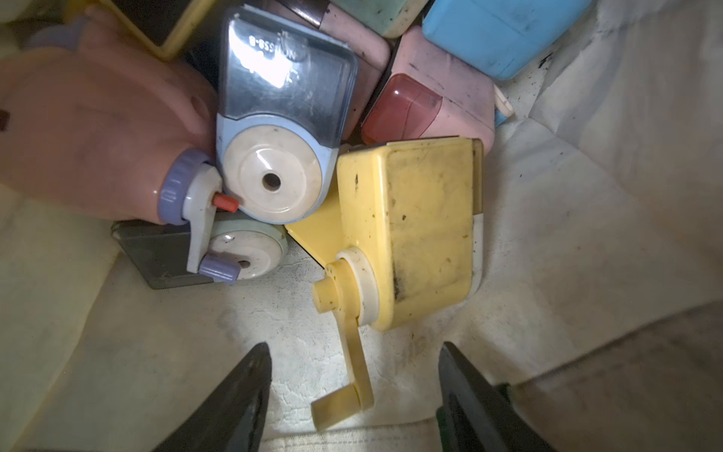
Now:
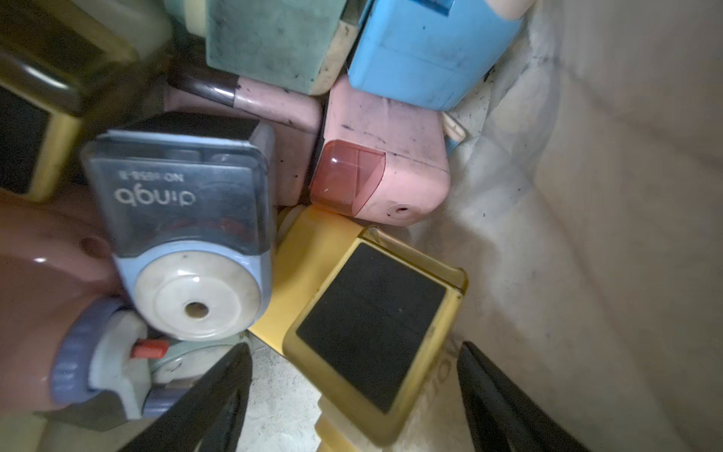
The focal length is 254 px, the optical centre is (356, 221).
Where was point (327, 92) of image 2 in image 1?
[399, 36]
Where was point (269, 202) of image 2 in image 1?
[344, 103]
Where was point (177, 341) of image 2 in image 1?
[240, 213]
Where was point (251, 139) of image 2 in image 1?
[342, 44]
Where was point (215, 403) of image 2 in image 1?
on the gripper
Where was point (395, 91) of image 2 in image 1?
[461, 47]
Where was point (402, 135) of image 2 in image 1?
[459, 88]
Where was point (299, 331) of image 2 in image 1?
moved
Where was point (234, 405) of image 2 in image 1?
on the gripper
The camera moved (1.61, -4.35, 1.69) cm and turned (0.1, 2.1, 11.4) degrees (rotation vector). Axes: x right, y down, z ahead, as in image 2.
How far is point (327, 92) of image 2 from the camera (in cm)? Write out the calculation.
In image 1: (399, 36)
Lens distortion: small, but non-square pixels can throw off triangulation
Estimated depth: about 14.4 cm
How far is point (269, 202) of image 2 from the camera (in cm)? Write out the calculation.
In image 1: (344, 103)
Lens distortion: small, but non-square pixels can throw off triangulation
Estimated depth: about 10.6 cm
